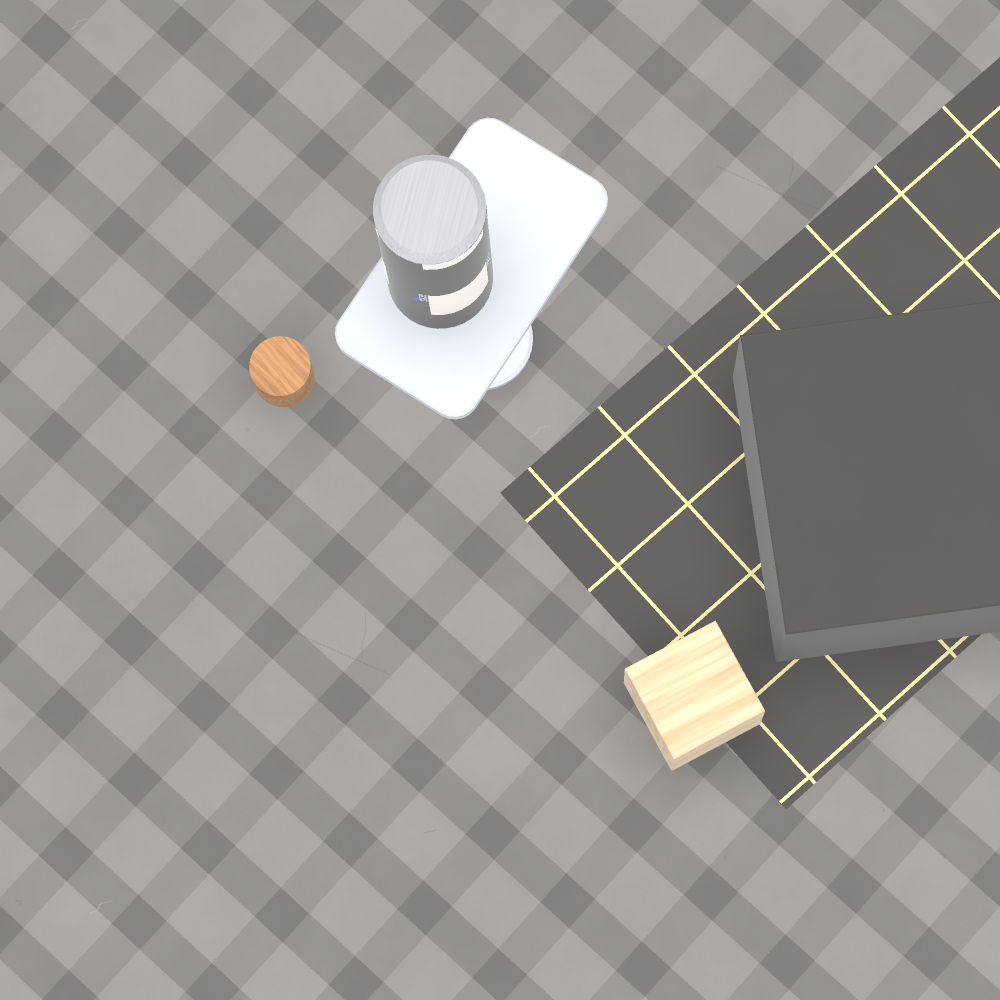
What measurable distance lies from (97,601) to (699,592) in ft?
1.069

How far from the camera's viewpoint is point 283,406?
1.924m

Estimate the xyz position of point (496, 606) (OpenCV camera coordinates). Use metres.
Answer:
(-0.002, 0.058, 1.902)

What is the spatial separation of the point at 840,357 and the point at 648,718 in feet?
0.705

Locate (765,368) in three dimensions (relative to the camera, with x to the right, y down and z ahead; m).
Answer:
(0.137, -0.068, 1.823)

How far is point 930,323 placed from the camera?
5.989ft

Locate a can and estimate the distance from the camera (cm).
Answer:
[434,240], 163.7 cm

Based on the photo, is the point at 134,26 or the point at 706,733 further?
the point at 134,26

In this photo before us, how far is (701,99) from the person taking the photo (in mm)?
1954

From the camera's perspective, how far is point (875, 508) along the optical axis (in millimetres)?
1808

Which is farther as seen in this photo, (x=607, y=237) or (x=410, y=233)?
(x=607, y=237)

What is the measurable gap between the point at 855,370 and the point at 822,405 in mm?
25

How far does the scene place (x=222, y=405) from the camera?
1.927 meters

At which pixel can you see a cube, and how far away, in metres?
(693, 695), 1.835 metres

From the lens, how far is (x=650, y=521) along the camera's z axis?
6.261 ft

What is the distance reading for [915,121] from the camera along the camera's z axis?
6.392ft

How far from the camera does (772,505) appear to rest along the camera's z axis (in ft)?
5.936

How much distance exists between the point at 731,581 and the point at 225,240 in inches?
13.26
